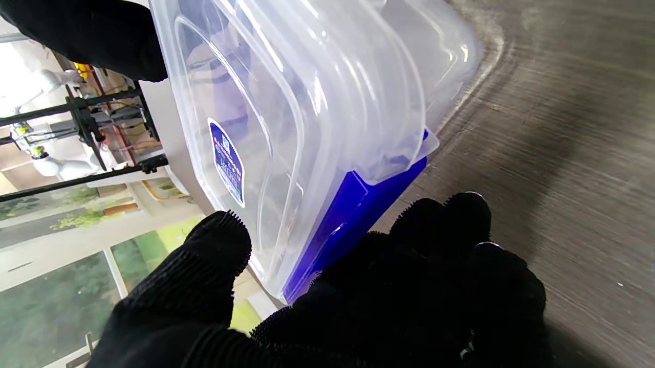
**Question:** whats closer to the camera the spot at pixel (542, 114) or the spot at pixel (84, 241)
Answer in a sentence.
**Answer:** That's the spot at pixel (542, 114).

**Question:** Tell me how far into the scene the spot at pixel (551, 178) sits, measured from the camera. (Unit: centimetres) Tell me briefly.
**Answer:** Close to 10.4 centimeters.

**Question:** Work out how far the spot at pixel (551, 178) is from the spot at pixel (102, 21). (Unit: centimetres) Tell me briefly.
**Answer:** 21.7 centimeters or so.

**Question:** Check: the spot at pixel (458, 119) nearer than 8.9 centimeters to camera? Yes or no?
**Answer:** no

